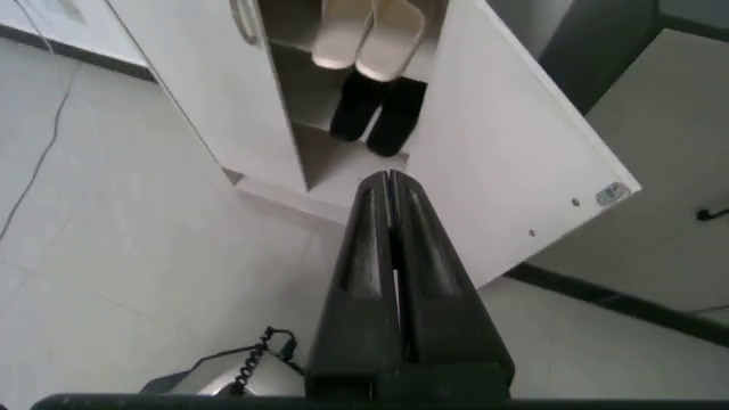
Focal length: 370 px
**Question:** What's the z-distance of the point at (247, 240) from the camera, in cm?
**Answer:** 110.0 cm

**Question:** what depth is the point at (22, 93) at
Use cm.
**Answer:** 131.5 cm

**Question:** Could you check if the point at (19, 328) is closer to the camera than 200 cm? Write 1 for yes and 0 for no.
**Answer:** 1

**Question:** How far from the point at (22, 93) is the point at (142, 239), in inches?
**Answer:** 30.4 in

